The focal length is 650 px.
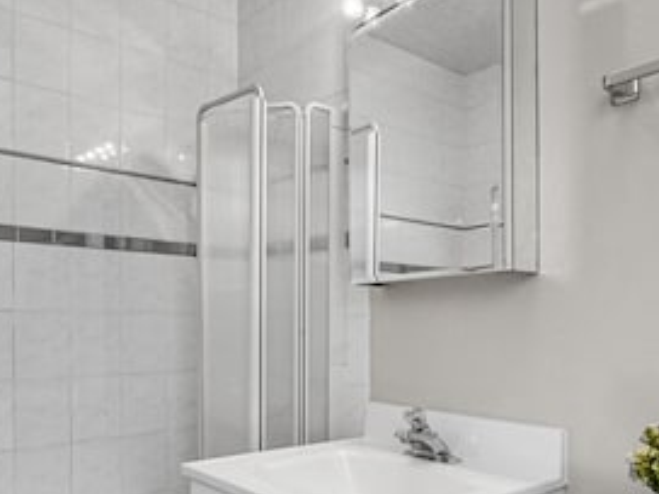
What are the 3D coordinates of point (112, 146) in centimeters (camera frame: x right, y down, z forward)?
(-73, -32, 238)

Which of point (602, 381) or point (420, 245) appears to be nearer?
point (602, 381)

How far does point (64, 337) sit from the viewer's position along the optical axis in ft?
7.23

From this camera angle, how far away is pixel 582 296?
1.33 metres

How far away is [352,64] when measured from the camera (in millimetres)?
1919

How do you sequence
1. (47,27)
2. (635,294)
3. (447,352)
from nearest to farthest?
1. (635,294)
2. (447,352)
3. (47,27)

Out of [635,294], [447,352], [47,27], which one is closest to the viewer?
[635,294]

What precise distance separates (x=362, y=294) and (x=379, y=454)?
50 cm

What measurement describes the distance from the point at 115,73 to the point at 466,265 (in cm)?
152

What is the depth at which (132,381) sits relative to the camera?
7.57 feet

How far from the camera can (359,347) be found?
6.31ft

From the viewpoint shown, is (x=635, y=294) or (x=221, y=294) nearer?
(x=635, y=294)

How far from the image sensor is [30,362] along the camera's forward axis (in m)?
2.13

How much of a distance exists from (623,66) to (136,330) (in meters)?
1.77

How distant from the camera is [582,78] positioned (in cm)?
140

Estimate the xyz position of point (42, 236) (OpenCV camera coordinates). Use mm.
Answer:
(-910, -14, 2213)

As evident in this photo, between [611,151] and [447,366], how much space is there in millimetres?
660

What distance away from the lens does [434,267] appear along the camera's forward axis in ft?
5.24

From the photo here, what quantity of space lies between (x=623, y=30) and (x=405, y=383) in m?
1.00

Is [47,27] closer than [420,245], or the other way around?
[420,245]

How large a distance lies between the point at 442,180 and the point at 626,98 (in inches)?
18.2

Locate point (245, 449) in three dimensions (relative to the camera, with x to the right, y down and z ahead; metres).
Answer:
(-0.22, 0.56, 1.74)

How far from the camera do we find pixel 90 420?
2.20 metres
